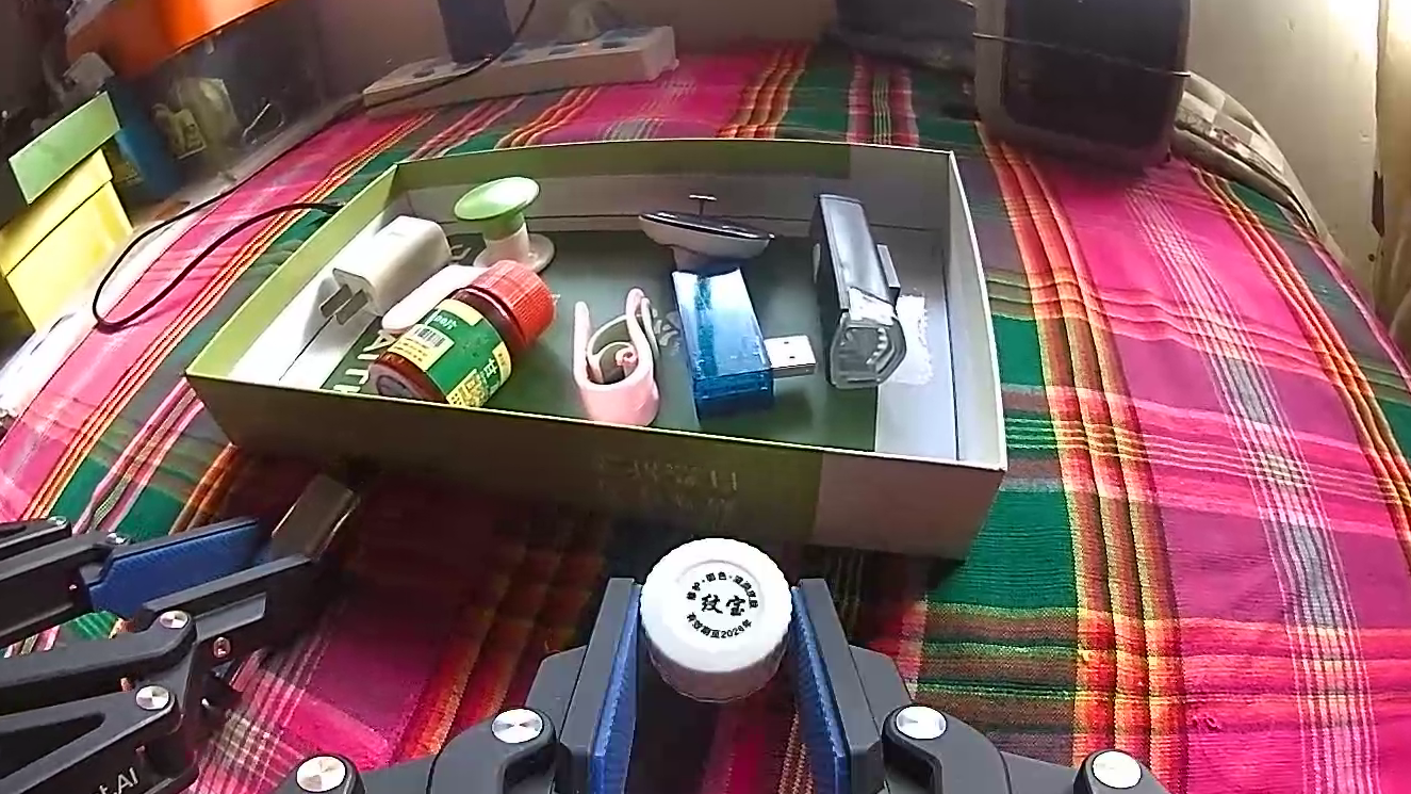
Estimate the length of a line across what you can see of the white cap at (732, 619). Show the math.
Real size: about 2.6 cm
Edge pixels: (641, 619), (789, 619)
Size in pixels = 789 - 641 = 148 px
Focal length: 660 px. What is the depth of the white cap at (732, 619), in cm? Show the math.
Depth = focal length * real size / size in pixels = 660 * 2.6 / 148 = 11.6 cm
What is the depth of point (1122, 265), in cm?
22.5
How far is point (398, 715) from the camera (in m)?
0.130
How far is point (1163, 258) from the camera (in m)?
0.231
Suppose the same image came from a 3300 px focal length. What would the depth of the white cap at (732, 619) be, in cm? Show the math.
Depth = focal length * real size / size in pixels = 3300 * 2.6 / 148 = 58.0 cm
